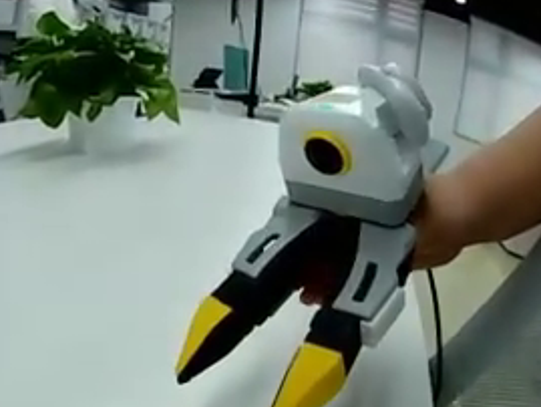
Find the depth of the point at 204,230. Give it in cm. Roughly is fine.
51 cm from the camera.

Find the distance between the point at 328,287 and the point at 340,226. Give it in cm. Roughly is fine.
Just about 4 cm.

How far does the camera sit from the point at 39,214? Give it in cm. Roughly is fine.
About 48 cm from the camera.

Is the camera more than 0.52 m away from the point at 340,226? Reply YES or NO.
NO.

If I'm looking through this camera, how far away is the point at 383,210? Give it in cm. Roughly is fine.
Estimated at 23 cm.

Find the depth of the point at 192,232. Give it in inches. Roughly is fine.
Roughly 20 in.

